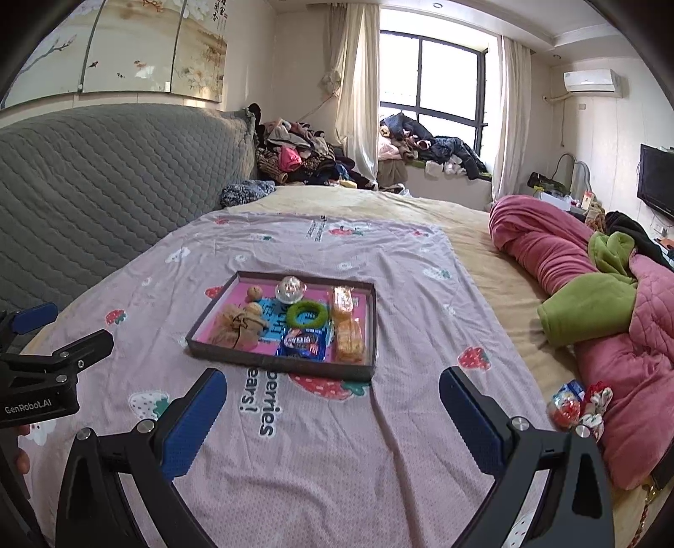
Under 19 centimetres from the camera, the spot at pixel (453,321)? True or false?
False
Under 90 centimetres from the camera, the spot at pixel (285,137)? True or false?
False
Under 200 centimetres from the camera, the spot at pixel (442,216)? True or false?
True
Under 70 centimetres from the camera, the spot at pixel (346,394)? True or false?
True
